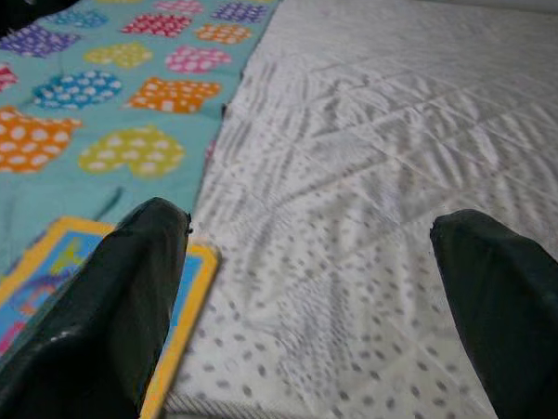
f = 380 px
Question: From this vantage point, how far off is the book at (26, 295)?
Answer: It's 30.4 centimeters away.

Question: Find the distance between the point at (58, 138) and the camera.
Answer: It's roughly 49.1 centimeters from the lens.

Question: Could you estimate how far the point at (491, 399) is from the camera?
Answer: Depth: 7.8 centimeters.

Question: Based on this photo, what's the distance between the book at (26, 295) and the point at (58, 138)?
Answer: approx 26.1 centimeters

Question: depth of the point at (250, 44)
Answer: Depth: 79.8 centimeters.

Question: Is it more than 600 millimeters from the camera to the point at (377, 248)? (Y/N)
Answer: N

